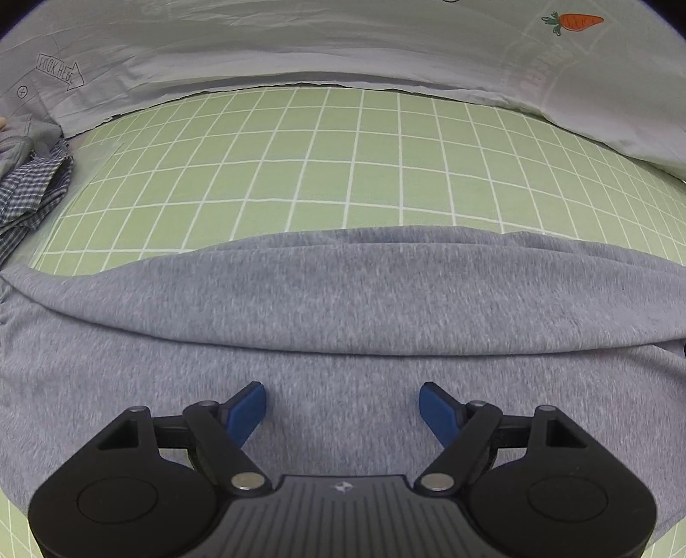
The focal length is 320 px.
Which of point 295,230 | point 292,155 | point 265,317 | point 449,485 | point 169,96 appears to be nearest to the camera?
point 449,485

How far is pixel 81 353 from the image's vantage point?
0.16 metres

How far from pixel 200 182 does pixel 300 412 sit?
0.21 meters

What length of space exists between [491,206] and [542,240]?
0.165ft

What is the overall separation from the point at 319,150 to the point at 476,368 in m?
0.21

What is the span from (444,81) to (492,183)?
16.1 centimetres

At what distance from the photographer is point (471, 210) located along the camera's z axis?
0.710 ft

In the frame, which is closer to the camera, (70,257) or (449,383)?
(449,383)

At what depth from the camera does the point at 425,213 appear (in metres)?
0.21

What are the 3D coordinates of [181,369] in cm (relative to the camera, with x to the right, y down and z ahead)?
(-8.7, 3.1, 15.7)

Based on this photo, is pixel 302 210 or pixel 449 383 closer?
pixel 449 383

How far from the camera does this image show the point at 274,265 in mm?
170

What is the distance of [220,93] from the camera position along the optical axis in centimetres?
30.8

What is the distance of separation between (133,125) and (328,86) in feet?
0.85

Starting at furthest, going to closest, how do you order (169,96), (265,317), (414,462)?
(169,96) → (265,317) → (414,462)

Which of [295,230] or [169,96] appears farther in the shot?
[169,96]

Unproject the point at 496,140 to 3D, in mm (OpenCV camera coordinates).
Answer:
(150, -167, 255)

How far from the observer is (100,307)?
0.527ft

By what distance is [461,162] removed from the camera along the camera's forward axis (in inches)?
9.42

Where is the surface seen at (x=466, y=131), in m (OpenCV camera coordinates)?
(0.120, -0.174, 0.259)

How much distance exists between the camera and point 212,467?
64mm

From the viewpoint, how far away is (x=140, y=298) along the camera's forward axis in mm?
164

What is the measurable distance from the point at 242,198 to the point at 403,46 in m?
0.26
